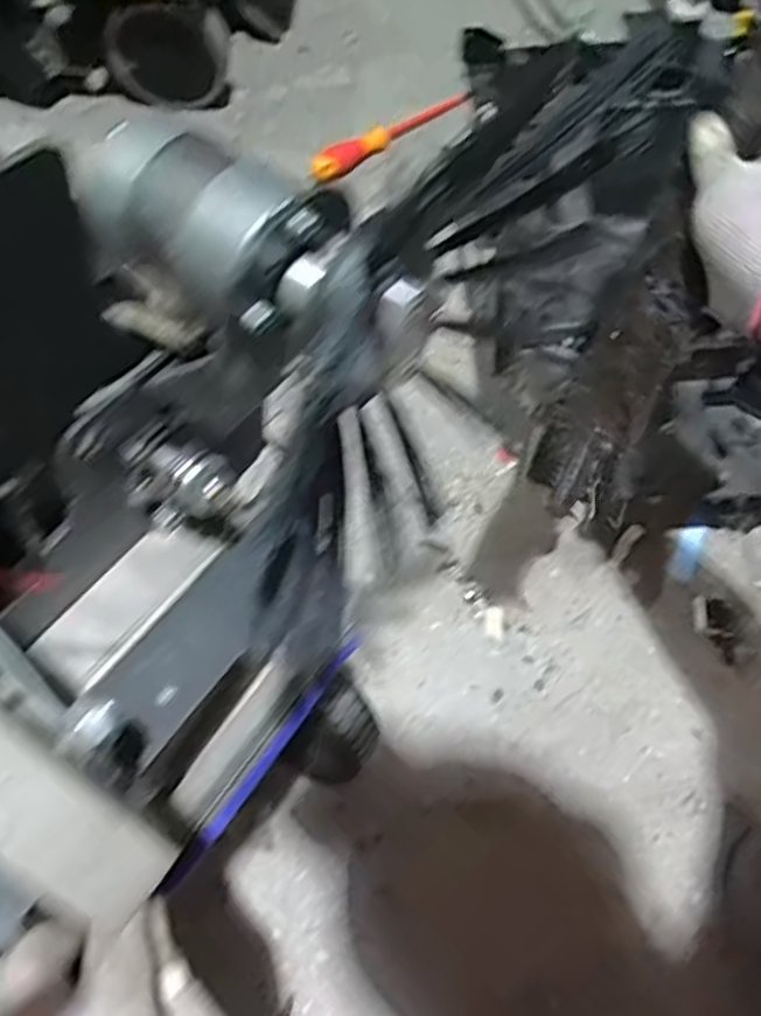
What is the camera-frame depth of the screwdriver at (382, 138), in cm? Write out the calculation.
Opposite edges: (310, 174), (469, 94)
Actual size across the view: about 21.7 cm
Size in the image = sqrt((469 - 310)^2 + (174 - 94)^2) = 178 px
Focal length: about 800 px
Distance from the camera = focal length * actual size / size in the image = 800 * 21.7 / 178 = 97.5 cm
